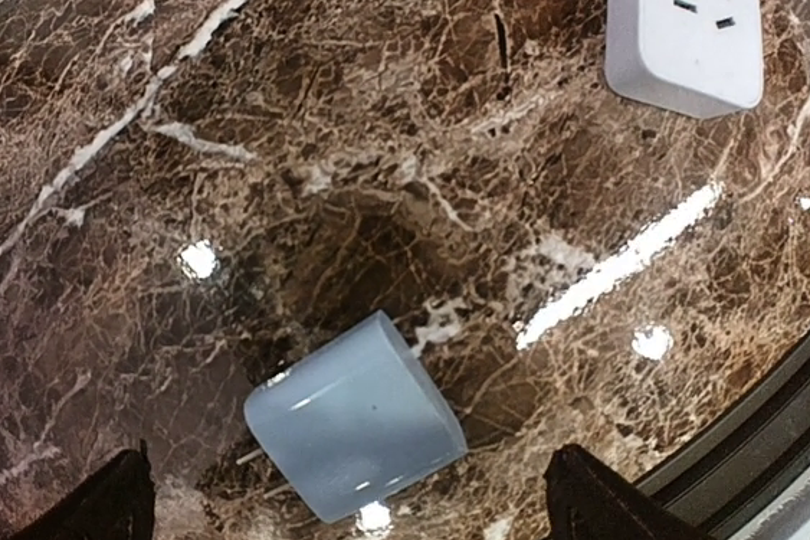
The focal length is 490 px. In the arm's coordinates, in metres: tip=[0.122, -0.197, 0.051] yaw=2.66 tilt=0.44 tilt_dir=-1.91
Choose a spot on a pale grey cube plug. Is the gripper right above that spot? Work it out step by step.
Pale grey cube plug: at (354, 424)
Where the gripper would land: (361, 448)
Offset right in the picture ~ -0.002 m
Offset up in the picture ~ 0.007 m
Picture right, in the arm's axes = (cos(yaw), sin(yaw)) = (cos(2.66), sin(2.66)) = (-0.886, 0.463)
Picture up, in the arm's axes = (-sin(yaw), cos(yaw)) = (-0.463, -0.886)
Move = offset right * picture right + offset up * picture up = -0.002 * (-0.886, 0.463) + 0.007 * (-0.463, -0.886) = (-0.001, -0.007) m
Target = tip + move = (0.122, -0.197) + (-0.001, -0.007) = (0.121, -0.204) m
Distance to move = sqrt((-0.001)**2 + (-0.007)**2) = 0.007 m
Lined up (within 0.02 m)? 0.007 < 0.02, so yes
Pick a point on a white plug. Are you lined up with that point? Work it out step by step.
White plug: at (684, 30)
Where the gripper would land: (361, 448)
Offset right in the picture ~ 0.087 m
Offset up in the picture ~ 0.102 m
Picture right, in the arm's axes = (cos(yaw), sin(yaw)) = (cos(2.66), sin(2.66)) = (-0.886, 0.463)
Picture up, in the arm's axes = (-sin(yaw), cos(yaw)) = (-0.463, -0.886)
Move = offset right * picture right + offset up * picture up = 0.087 * (-0.886, 0.463) + 0.102 * (-0.463, -0.886) = (-0.124, -0.050) m
Target = tip + move = (0.122, -0.197) + (-0.124, -0.050) = (-0.002, -0.247) m
Distance to move = sqrt((-0.124)**2 + (-0.050)**2) = 0.134 m
Lined up (within 0.02 m)? 0.134 >= 0.02, so no
